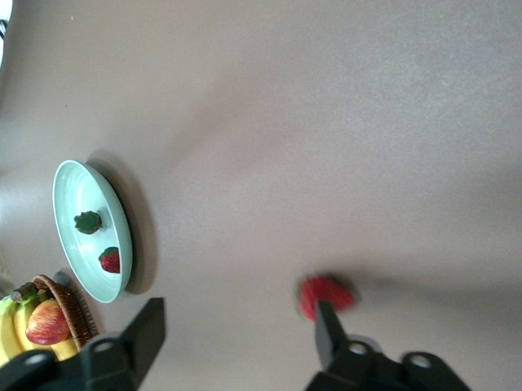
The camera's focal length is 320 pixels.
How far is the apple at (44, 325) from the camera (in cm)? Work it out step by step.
True size ≈ 7.3 cm
Edges: (37, 305), (52, 344)
Size in pixels = √((52 − 37)² + (344 − 305)²) = 42 px
Distance = focal length × true size ÷ size in pixels = 320 × 7.3 ÷ 42 = 55.6 cm
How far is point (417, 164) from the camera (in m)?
0.18
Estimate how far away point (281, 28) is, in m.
0.21
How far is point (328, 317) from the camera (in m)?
0.13
